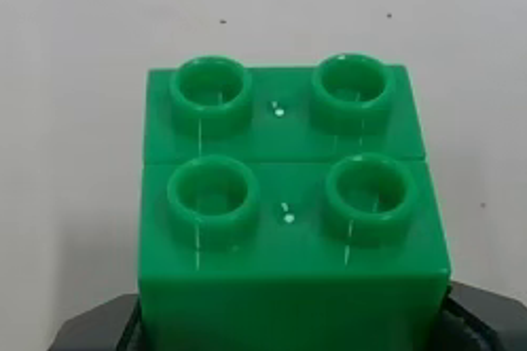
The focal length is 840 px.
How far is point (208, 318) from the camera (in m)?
0.091
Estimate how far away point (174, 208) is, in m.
0.086
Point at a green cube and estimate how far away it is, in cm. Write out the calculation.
Position in the image: (291, 237)
Opposite edges: (140, 248), (445, 248)
Span in pixels = 445 − 140 = 305 px
Physical span ≈ 3.1 cm
Distance = focal length × physical span / span in pixels = 840 × 3.1 / 305 = 8.5 cm
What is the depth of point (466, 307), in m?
0.088
